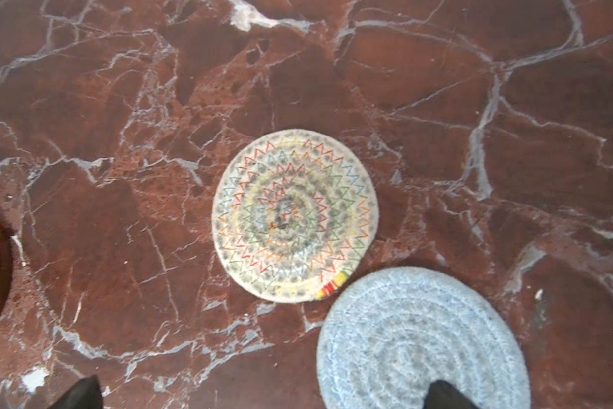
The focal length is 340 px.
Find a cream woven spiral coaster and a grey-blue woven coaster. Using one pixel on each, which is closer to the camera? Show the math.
Cream woven spiral coaster: at (294, 215), depth: about 21.7 cm
Grey-blue woven coaster: at (420, 368), depth: about 18.4 cm
Compare the depths: 18.4 < 21.7
Closer: grey-blue woven coaster
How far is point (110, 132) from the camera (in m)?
0.267
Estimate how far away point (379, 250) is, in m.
0.207
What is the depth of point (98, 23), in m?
0.292
